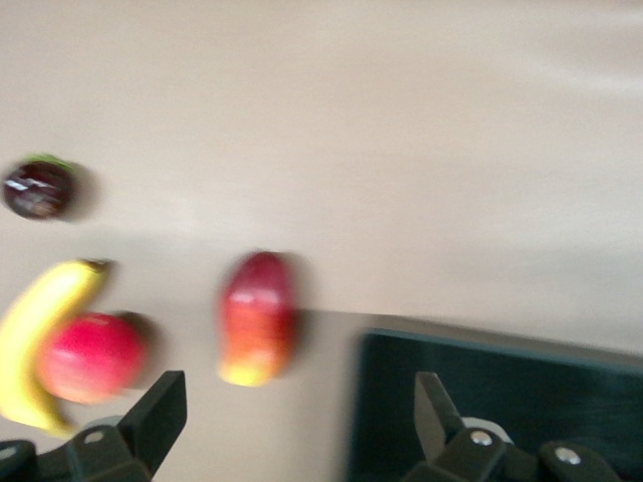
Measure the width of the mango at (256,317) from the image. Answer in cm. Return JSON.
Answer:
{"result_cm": 6.6}
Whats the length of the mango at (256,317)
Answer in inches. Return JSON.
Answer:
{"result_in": 4.5}
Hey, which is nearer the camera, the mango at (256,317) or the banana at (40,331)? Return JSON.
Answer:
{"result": "mango"}
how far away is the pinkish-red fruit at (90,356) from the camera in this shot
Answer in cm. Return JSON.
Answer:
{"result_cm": 33.5}
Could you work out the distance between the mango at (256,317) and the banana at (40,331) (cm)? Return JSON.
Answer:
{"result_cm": 23.1}
